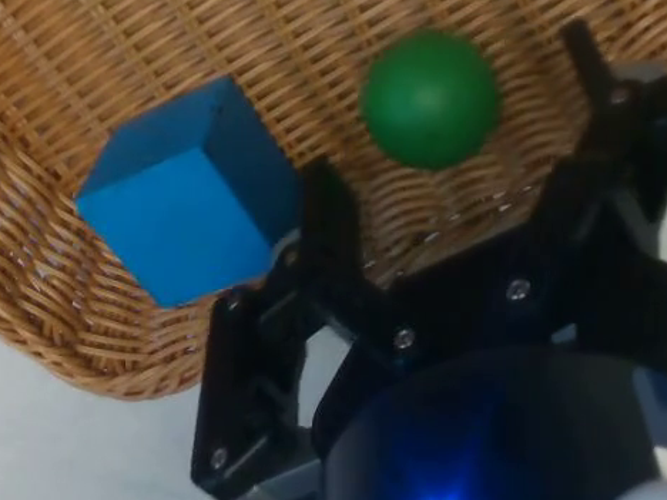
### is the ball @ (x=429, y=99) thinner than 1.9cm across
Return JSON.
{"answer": false}

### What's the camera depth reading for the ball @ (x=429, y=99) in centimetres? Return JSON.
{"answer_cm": 26.5}

